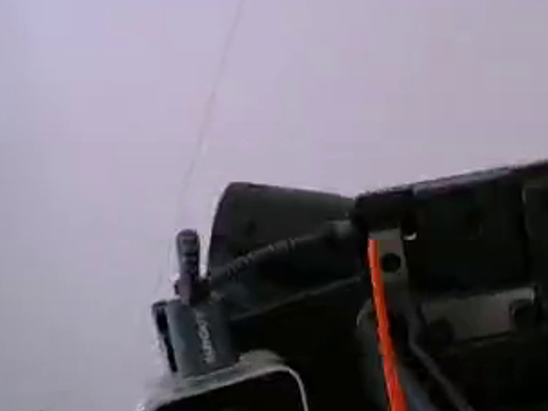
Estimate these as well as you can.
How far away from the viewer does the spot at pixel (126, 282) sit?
Approx. 32.7 inches
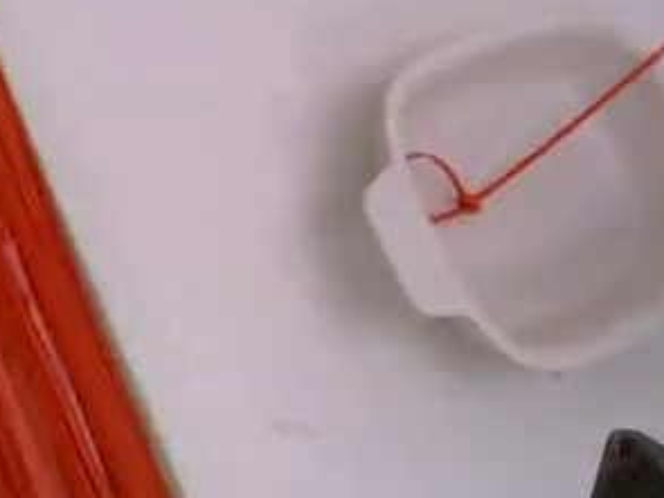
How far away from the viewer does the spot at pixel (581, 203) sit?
Approx. 18.1 inches
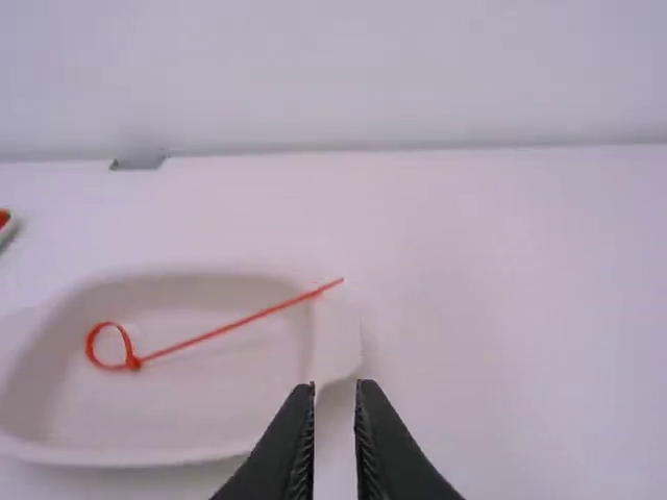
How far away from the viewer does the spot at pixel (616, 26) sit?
Approx. 18.5 inches
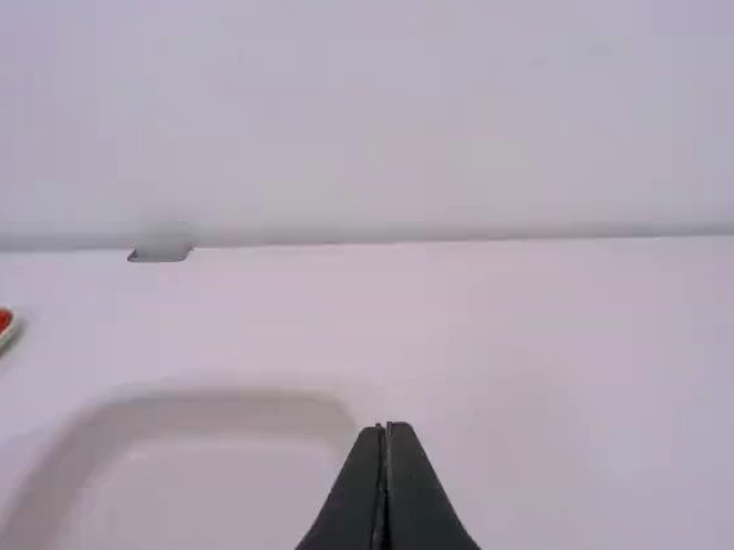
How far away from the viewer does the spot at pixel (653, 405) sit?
Approx. 14.1 inches
